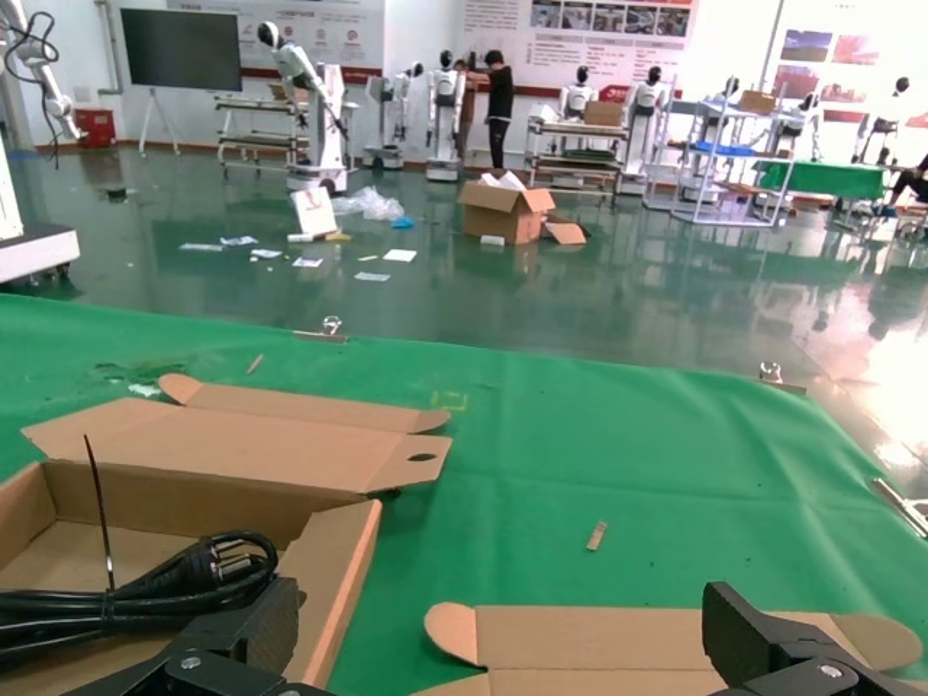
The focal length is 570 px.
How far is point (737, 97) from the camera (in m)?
4.672
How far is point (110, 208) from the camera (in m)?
4.151
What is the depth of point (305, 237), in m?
3.824
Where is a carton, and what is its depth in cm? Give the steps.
Location: (508, 213)
Edges: (503, 236), (508, 188)
Span in the image = sqrt((508 - 503)**2 + (236 - 188)**2) = 48 px
Real span ~ 33.5 cm
Distance from the camera = focal length * real span / span in the image = 570 * 33.5 / 48 = 397.8 cm
